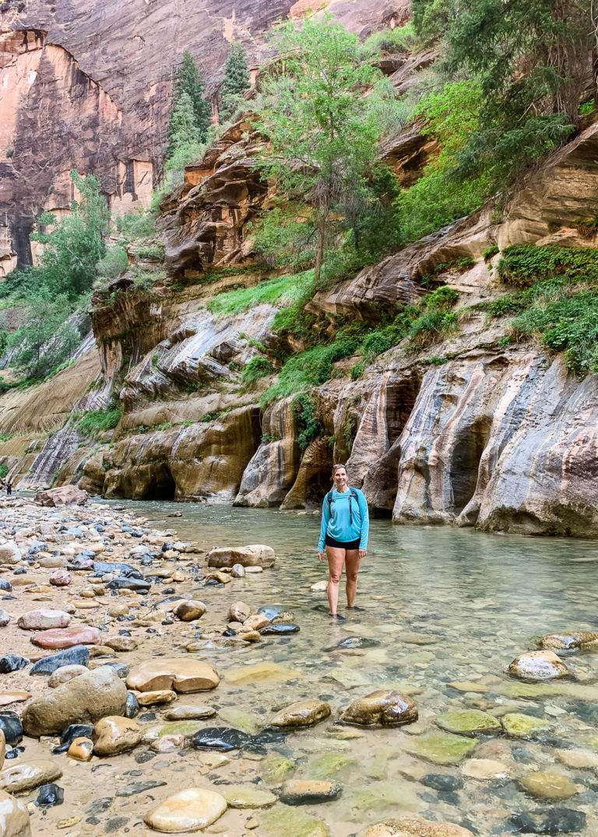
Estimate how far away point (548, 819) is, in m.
1.85
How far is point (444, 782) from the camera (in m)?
2.12
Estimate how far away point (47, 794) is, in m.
2.07
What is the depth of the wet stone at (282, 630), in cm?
431.2
